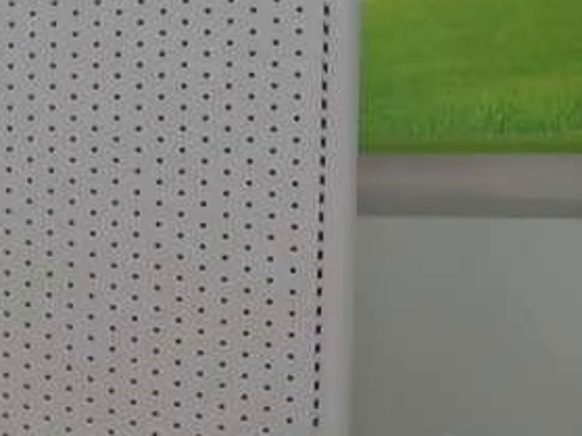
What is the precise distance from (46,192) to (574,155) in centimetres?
75.9

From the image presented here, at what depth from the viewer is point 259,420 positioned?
2.002 feet

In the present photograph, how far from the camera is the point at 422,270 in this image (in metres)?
1.14

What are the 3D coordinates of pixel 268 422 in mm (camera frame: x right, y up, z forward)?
(-18, -154, 610)

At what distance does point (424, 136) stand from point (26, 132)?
64.7 cm

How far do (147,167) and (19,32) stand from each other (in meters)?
0.15

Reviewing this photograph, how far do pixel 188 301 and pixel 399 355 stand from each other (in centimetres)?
58.5

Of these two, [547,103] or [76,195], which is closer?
[76,195]

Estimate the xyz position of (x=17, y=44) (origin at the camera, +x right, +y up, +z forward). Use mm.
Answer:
(-212, 134, 626)

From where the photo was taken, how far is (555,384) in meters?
1.13

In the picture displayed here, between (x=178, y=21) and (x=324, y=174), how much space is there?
15.8 centimetres

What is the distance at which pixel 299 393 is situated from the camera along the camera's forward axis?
0.61 m

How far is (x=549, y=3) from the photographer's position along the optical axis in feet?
3.73

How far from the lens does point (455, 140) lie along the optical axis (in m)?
1.14

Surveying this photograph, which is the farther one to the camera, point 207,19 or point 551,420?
point 551,420

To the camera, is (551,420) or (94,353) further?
(551,420)

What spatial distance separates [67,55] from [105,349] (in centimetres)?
22.7

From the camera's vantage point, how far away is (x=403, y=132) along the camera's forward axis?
3.757 ft

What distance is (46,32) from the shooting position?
2.052ft

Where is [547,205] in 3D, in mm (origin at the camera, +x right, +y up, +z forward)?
(337, 14, 1131)

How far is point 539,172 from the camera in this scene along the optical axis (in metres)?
1.13
